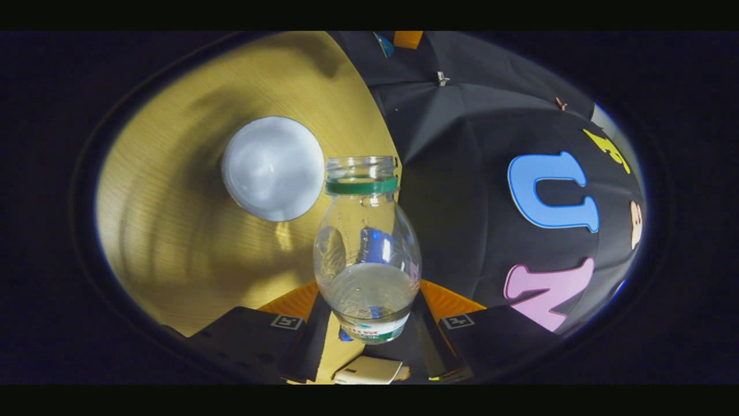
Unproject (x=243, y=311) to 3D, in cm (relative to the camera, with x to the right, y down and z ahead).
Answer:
(-6.4, 5.7, 6.4)

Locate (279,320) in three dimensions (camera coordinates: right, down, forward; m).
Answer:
(-0.043, 0.057, 0.064)

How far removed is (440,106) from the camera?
43.2 cm

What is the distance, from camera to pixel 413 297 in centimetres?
9.8

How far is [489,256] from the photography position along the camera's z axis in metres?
0.376

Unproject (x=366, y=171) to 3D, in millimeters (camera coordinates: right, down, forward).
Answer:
(-2, -20, 79)

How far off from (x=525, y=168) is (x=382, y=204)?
1.630 feet

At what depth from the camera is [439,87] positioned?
0.407 metres

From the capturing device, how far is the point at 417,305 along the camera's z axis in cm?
9.8

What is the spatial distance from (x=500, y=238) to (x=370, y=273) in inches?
17.26

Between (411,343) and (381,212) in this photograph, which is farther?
(411,343)

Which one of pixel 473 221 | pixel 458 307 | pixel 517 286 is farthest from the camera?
pixel 473 221

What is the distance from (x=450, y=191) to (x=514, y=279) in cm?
32.7

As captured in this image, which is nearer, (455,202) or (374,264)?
(374,264)

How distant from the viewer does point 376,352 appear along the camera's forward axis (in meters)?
0.417

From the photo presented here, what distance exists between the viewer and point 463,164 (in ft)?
1.490

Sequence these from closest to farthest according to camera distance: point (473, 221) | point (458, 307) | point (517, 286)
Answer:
1. point (458, 307)
2. point (517, 286)
3. point (473, 221)

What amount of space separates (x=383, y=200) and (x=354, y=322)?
0.273ft

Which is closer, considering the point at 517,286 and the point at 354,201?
the point at 354,201

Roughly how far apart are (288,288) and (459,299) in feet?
0.550

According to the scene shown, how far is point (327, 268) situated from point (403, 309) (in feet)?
0.174

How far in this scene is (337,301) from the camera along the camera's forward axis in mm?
90

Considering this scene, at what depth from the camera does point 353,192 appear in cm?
7.8
